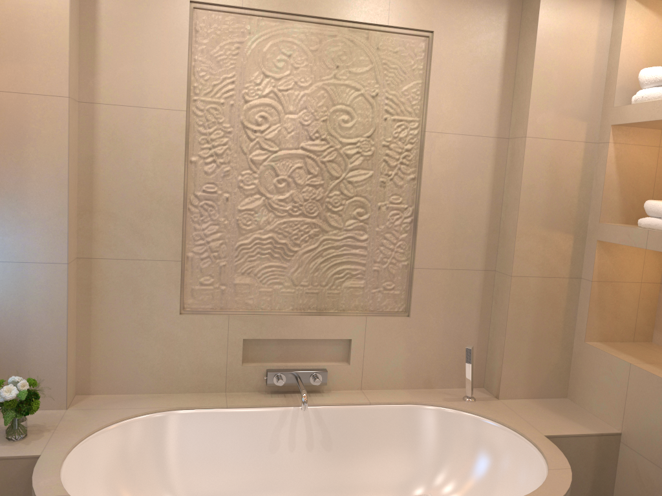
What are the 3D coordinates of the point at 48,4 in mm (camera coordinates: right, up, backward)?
(-1041, 898, -2115)

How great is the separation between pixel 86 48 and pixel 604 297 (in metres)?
2.52

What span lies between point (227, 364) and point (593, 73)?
6.98 feet

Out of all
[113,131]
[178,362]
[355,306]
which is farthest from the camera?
[355,306]

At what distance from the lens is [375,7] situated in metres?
2.52

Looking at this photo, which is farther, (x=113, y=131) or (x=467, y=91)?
(x=467, y=91)

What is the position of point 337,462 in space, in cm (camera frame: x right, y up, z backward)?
(3, -94, -250)

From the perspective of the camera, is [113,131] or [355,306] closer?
[113,131]

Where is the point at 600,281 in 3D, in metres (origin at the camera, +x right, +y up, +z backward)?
(1.26, -0.16, -2.68)

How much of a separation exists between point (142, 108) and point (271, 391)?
1373 millimetres

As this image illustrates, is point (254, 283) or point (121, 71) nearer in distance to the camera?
point (121, 71)

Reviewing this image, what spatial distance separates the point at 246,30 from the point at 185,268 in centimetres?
106

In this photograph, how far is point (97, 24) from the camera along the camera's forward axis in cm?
229

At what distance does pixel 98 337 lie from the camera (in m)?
2.46

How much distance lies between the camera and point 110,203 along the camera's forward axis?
7.85 feet

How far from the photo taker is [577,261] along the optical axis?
273cm

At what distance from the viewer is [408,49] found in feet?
8.53

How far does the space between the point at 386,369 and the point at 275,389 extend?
54 centimetres

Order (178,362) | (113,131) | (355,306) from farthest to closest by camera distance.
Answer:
(355,306) → (178,362) → (113,131)

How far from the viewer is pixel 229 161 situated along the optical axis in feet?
8.19

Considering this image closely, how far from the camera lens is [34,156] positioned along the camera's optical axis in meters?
2.18

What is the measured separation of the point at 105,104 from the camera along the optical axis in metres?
2.34

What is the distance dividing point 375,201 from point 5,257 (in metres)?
1.55
